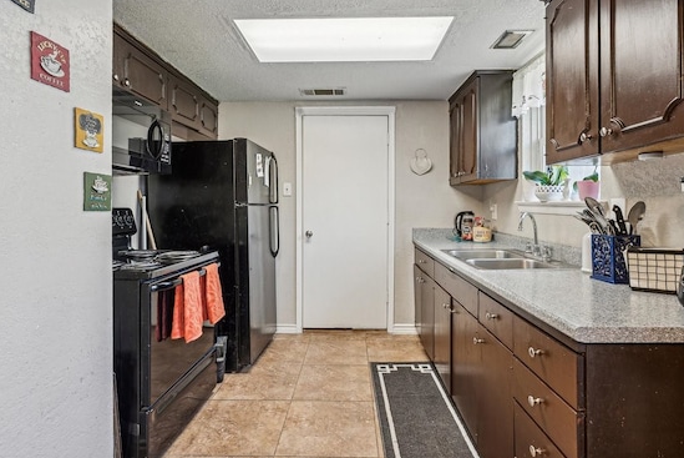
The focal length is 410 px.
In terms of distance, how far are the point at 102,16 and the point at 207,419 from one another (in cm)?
204

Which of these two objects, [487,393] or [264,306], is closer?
[487,393]

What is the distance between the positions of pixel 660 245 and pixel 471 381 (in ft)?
3.30

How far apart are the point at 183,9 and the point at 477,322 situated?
2.07 metres

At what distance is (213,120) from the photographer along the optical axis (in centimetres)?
372

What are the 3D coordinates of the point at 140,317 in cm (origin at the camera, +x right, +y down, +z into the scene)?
(-89, 39, 186)

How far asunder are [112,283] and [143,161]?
639 mm

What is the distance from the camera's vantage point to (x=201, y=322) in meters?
2.29

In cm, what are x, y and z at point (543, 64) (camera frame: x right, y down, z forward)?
(123, -101, 248)

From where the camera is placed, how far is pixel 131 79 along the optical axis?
7.68 ft

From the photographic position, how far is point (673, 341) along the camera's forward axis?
42.0 inches

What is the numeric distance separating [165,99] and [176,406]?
189cm

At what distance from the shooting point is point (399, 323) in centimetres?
391

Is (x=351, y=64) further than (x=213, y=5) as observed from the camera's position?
Yes

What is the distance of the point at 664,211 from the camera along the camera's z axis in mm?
1614

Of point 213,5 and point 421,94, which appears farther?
point 421,94

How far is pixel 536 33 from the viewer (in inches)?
90.4

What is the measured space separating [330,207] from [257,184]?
0.93 metres

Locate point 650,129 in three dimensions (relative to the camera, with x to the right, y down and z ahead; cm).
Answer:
(94, -31, 124)

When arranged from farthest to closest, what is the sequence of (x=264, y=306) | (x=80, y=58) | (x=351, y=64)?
(x=264, y=306) > (x=351, y=64) > (x=80, y=58)

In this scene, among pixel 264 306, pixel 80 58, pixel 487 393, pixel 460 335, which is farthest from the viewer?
pixel 264 306

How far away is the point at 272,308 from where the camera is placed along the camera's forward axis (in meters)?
3.68

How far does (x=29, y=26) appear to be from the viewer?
1.25m
